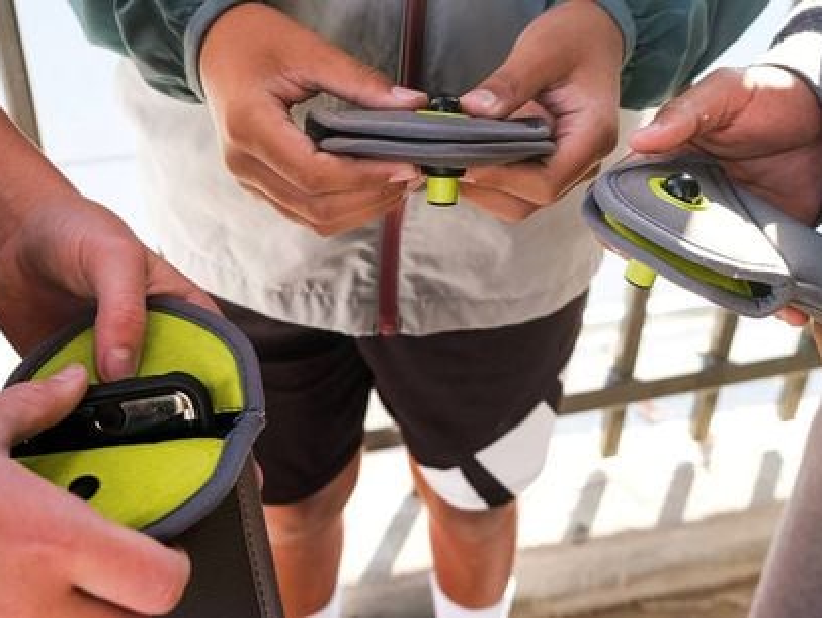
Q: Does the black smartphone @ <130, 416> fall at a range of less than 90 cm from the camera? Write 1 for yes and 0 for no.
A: 1
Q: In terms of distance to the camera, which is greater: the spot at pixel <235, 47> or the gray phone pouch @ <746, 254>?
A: spot at pixel <235, 47>
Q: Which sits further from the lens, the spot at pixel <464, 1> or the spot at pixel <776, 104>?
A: spot at pixel <464, 1>
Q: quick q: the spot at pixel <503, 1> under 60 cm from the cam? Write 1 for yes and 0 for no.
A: 0
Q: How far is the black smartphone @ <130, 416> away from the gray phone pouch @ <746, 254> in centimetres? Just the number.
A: 30
